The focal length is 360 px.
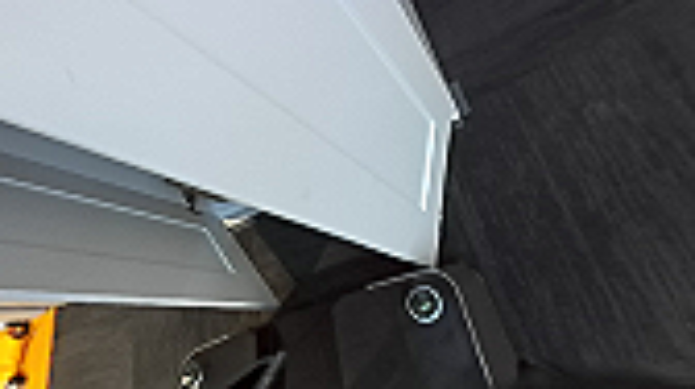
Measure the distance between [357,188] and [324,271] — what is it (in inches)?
20.21

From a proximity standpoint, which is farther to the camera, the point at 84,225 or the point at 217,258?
the point at 217,258

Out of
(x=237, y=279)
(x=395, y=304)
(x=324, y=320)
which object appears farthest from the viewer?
(x=237, y=279)

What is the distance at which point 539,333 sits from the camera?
72.3cm

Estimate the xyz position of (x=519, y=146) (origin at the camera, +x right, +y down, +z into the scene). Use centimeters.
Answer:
(42.5, -12.0, 84.4)

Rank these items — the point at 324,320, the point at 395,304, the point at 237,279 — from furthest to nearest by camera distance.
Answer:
the point at 237,279 → the point at 324,320 → the point at 395,304

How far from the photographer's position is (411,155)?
725 millimetres

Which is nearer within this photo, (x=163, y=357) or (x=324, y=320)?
(x=324, y=320)

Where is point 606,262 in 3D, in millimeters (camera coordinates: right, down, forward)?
(523, 126, 699)

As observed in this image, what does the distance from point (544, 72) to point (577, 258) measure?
445 millimetres

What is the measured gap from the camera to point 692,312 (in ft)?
2.034

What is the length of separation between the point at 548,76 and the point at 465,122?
0.208 m

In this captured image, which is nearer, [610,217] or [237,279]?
[610,217]

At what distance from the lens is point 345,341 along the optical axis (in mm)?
634

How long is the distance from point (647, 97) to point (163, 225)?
3.612ft

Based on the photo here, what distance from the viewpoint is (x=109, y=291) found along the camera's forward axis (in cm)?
60.2

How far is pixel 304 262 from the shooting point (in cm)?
106.3

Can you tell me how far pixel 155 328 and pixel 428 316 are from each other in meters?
1.115

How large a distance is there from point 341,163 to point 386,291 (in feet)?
0.822

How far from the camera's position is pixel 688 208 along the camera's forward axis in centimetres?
65.8

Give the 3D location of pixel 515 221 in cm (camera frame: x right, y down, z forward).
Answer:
(39.7, 5.3, 80.7)

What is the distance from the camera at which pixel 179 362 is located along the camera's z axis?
1.188 m

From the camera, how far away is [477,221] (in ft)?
2.783
